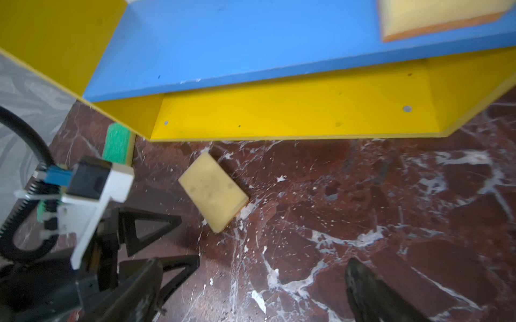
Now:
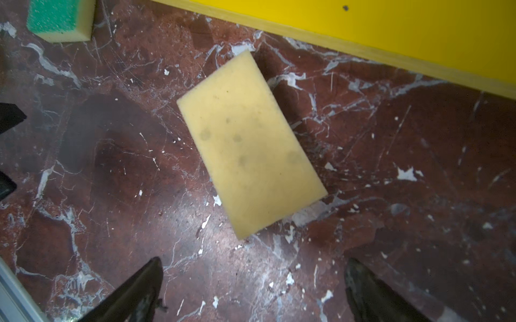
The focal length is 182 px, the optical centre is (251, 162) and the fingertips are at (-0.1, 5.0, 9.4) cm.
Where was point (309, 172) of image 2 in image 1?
[238, 189]
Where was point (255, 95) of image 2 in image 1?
[211, 166]
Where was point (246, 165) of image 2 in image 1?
[211, 196]
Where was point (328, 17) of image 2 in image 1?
[234, 130]
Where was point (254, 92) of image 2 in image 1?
[210, 165]
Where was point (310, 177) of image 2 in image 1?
[238, 191]
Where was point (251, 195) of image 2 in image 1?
[216, 208]
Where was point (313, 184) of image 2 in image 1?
[240, 194]
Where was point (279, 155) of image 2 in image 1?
[224, 187]
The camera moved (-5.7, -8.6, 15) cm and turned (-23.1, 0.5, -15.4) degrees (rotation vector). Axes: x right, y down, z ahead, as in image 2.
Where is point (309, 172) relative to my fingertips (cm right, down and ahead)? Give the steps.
Same point in image 1: (238, 189)
Lens distortion: small
Without the rotation = (238, 189) rotated by (23.1, -0.5, 15.4) degrees = (239, 110)
Disparity in x = 239 − 309 = -70 px
Pixels from centre = 239 − 251 = -12 px
Depth = (focal length × move right − pixels from centre × move ahead) / disparity = (182 × (-5.7) − (-12) × 15) / (-70) = (-1037.4 − (-180)) / (-70) = -857.4 / (-70) = 12.2 cm
Right of the camera = (x − centre x) × depth / focal length = (309 − 251) × 12.2 / 182 = 3.9 cm
Down from the camera = (y − centre y) × depth / focal length = (172 − 162) × 12.2 / 182 = 0.7 cm
From the fingertips = (right, down, depth) − fingertips = (3.9, 0.7, 12.2) − (-0.1, 5.0, 9.4) = (4.0, -4.3, 2.8) cm
Would closing now pinch that exact spot? no
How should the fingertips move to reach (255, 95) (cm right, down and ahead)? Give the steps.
Same point in image 1: (211, 166)
Lens distortion: small
Without the rotation = (211, 166) rotated by (23.1, -0.5, 15.4) degrees = (217, 77)
Disparity in x = 217 − 255 = -38 px
Pixels from centre = 217 − 251 = -34 px
Depth = (focal length × move right − pixels from centre × move ahead) / disparity = (182 × (-5.7) − (-34) × 15) / (-38) = (-1037.4 − (-510)) / (-38) = -527.4 / (-38) = 13.9 cm
Right of the camera ≈ 0.3 cm
Down from the camera ≈ -4.8 cm
From the fingertips = (right, down, depth) − fingertips = (0.3, -4.8, 13.9) − (-0.1, 5.0, 9.4) = (0.4, -9.8, 4.5) cm
Would closing now pinch that exact spot? no
